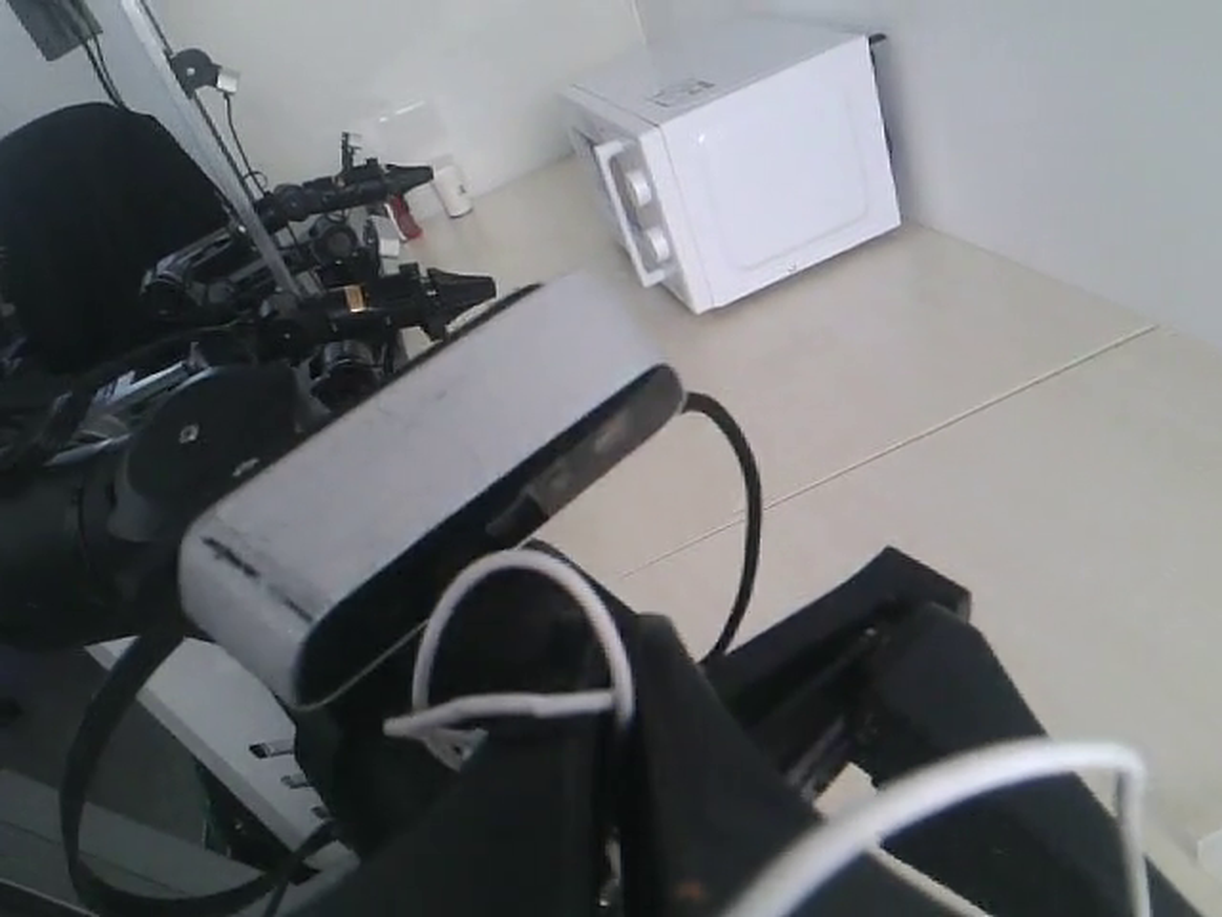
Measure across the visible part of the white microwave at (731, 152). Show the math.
Real size: about 36.2 cm
Opposite edges: (609, 208), (877, 87)
Size in the image = sqrt((877 - 609)^2 + (208 - 87)^2) = 294 px
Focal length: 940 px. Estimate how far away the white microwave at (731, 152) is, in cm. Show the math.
Depth = focal length * real size / size in the image = 940 * 36.2 / 294 = 115.7 cm
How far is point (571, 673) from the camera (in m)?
0.098
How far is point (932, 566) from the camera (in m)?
0.735
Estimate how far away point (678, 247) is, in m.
1.153
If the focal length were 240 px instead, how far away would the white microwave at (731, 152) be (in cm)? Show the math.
Depth = focal length * real size / size in the image = 240 * 36.2 / 294 = 29.6 cm
